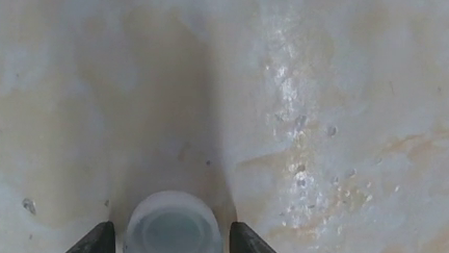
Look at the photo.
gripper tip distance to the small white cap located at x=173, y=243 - 0.2in
